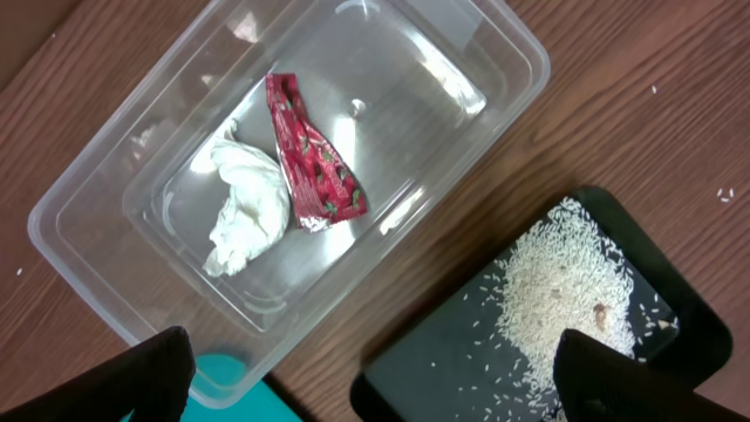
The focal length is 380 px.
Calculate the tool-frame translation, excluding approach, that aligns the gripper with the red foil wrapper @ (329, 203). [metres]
0.036 m left and 0.054 m down.
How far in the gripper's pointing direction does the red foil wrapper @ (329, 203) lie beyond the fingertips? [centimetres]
About 21.5 cm.
